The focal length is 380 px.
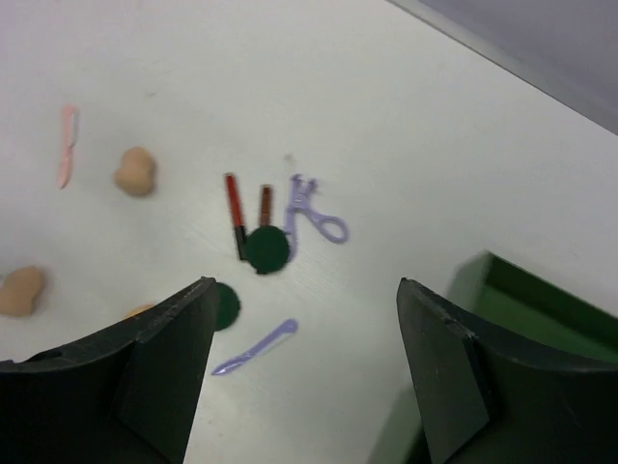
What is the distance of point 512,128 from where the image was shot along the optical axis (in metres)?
0.464

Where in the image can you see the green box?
(526,295)

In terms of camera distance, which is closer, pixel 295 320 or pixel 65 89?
pixel 295 320

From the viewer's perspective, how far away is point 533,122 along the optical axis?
0.465 metres

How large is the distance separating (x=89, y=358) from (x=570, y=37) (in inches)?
22.50

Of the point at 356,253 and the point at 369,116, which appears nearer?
the point at 356,253

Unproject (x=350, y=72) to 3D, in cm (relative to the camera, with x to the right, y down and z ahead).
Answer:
(5.6, -19.7, 47.4)

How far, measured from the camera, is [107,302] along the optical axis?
1.378 feet

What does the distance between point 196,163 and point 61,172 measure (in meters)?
0.160

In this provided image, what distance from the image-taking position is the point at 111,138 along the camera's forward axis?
0.454 metres

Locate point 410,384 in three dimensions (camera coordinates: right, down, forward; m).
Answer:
(0.114, 0.166, 0.409)

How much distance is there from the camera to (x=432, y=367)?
0.103 metres

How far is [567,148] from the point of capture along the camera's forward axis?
1.508 ft

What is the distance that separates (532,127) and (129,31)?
0.521 m

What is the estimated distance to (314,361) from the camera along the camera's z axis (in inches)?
16.22

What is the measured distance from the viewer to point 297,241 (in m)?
0.435

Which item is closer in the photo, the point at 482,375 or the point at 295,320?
the point at 482,375

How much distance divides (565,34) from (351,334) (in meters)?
0.432
